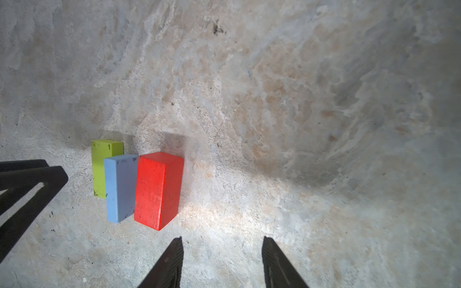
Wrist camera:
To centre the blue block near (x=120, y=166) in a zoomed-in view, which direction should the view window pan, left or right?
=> left
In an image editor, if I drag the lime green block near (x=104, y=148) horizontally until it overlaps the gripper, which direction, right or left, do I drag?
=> right
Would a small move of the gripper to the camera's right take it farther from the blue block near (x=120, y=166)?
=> yes
